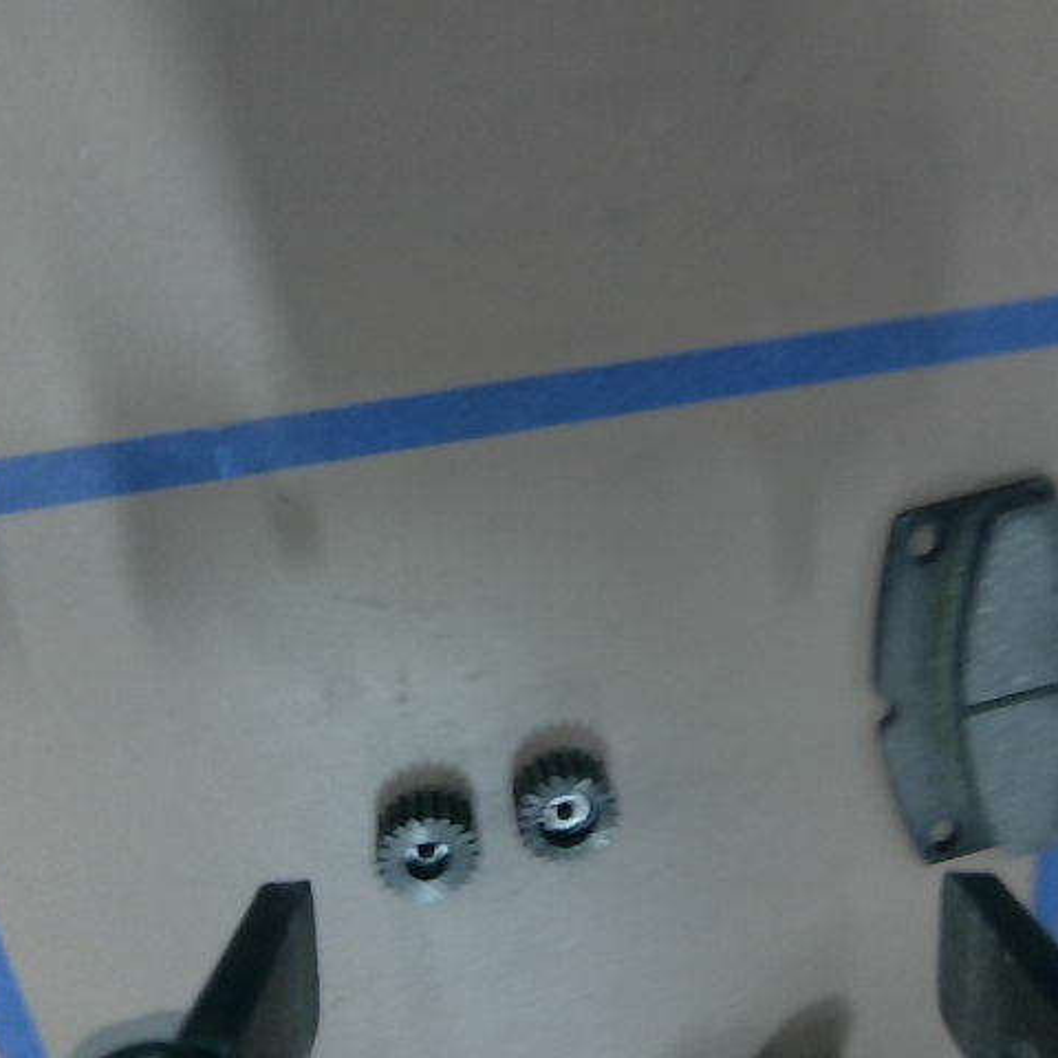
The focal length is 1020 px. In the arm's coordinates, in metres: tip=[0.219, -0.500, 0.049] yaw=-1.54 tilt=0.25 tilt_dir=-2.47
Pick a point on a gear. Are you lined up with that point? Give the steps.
Gear: pixel (567, 805)
Spot straight below the gripper: (559, 721)
Error right in the image ≈ 0.000 m
Error up in the image ≈ -0.018 m
Image right, in the arm's axes = (cos(yaw), sin(yaw)) = (cos(-1.54), sin(-1.54)) = (0.031, -1.000)
Image up, in the arm's axes = (-sin(yaw), cos(yaw)) = (1.000, 0.031)
Move = error right * image right + error up * image up = 0.000 * (0.031, -1.000) + (-0.018) * (1.000, 0.031) = (-0.018, -0.001) m
Target = tip + move = (0.219, -0.500) + (-0.018, -0.001) = (0.201, -0.501) m
Distance to move = sqrt((-0.018)^2 + (-0.001)^2) = 0.018 m
Lined up (within 0.02 m)? 0.018 < 0.02, so yes
